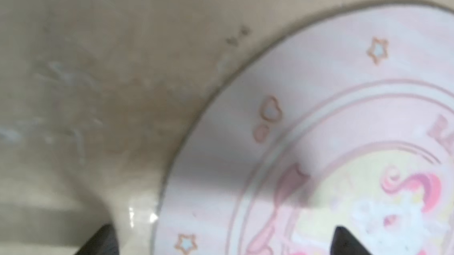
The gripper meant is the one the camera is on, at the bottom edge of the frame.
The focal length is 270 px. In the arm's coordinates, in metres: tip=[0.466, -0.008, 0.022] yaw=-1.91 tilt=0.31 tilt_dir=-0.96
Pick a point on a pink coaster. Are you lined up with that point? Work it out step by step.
Pink coaster: at (376, 129)
Going straight down, the gripper lands at: (236, 241)
Gap right in the picture ≈ 0.051 m
Gap up in the picture ≈ 0.036 m
Picture right, in the arm's axes = (cos(yaw), sin(yaw)) = (cos(-1.91), sin(-1.91)) = (-0.333, -0.943)
Picture up, in the arm's axes = (-sin(yaw), cos(yaw)) = (0.943, -0.333)
Move = gap right * picture right + gap up * picture up = 0.051 * (-0.333, -0.943) + 0.036 * (0.943, -0.333) = (0.017, -0.060) m
Goal = tip + move = (0.466, -0.008) + (0.017, -0.060) = (0.483, -0.068) m
Length of the move = sqrt(0.017^2 + (-0.060)^2) = 0.062 m
Lined up (within 0.02 m)? 0.062 >= 0.02, so no
